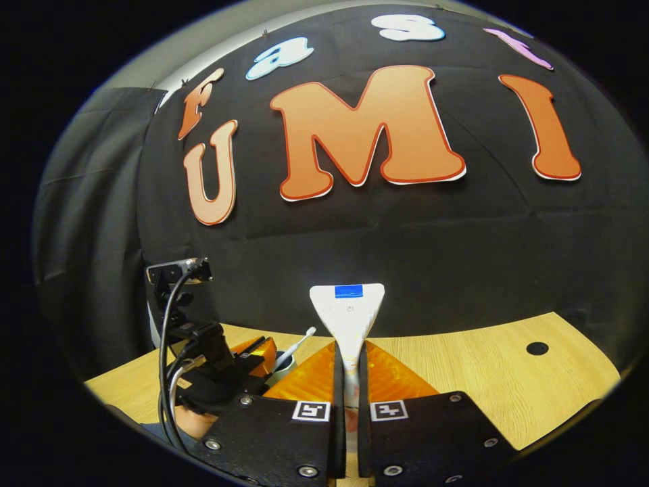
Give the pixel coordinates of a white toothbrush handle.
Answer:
(293,348)

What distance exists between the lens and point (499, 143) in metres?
0.246

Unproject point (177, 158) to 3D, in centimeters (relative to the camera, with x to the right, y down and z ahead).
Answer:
(-57.4, -36.7, 62.2)

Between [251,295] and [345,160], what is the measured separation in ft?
1.517

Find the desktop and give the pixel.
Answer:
(487, 379)

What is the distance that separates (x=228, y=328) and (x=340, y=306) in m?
0.664

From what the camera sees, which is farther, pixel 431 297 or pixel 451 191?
pixel 431 297

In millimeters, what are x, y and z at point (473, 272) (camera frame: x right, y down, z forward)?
(281, 62, 336)

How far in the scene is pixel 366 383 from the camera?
8.2cm

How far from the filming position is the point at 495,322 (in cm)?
34.5

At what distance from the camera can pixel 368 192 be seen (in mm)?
373

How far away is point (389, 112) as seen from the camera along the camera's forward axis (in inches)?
12.31

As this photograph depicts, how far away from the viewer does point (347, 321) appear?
13.5 cm

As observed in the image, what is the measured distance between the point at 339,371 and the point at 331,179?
36.8 cm

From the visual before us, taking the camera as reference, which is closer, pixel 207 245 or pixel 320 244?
pixel 320 244

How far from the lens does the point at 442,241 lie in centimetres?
34.4

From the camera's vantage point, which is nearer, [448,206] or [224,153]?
[448,206]

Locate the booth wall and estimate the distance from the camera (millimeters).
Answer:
(453, 257), 344 millimeters

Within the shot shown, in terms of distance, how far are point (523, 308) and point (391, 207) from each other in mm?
408

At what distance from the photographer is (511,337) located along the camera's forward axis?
0.286 m
